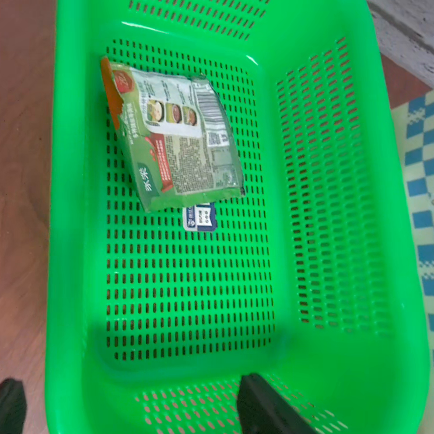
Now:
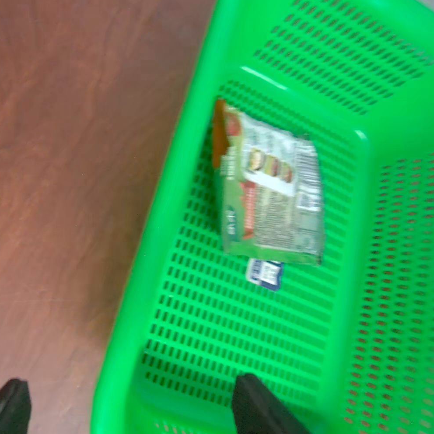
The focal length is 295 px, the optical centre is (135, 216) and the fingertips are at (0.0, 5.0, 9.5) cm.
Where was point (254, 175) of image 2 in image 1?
[158, 127]
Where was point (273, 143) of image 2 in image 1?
[170, 90]
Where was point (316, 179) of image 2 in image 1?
[219, 115]
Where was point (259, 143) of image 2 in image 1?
[155, 93]
